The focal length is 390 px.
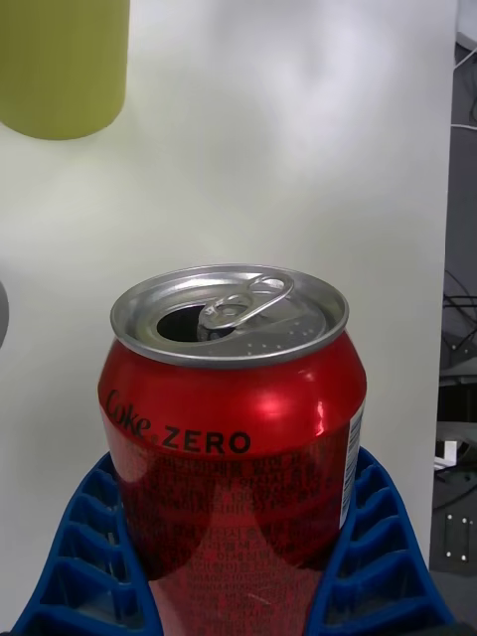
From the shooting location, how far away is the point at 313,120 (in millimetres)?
526

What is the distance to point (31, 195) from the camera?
400 mm

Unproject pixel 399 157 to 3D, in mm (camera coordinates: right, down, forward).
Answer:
(227, -227, 540)

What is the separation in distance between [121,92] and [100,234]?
17.5 centimetres

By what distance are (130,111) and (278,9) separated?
0.319 metres

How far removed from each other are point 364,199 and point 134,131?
294 millimetres

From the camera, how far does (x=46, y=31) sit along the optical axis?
30.9cm

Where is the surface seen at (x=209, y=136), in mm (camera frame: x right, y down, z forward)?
(-34, -225, 477)

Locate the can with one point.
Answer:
[234,417]

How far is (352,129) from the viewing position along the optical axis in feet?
1.762

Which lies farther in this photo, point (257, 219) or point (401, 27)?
point (401, 27)

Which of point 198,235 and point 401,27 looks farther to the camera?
point 401,27

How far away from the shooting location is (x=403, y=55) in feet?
2.030

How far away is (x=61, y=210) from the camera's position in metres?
0.402

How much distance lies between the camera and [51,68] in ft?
1.121

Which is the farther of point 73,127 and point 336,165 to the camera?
point 336,165

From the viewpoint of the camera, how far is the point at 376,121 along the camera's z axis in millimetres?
553

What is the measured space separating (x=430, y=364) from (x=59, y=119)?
0.480 meters
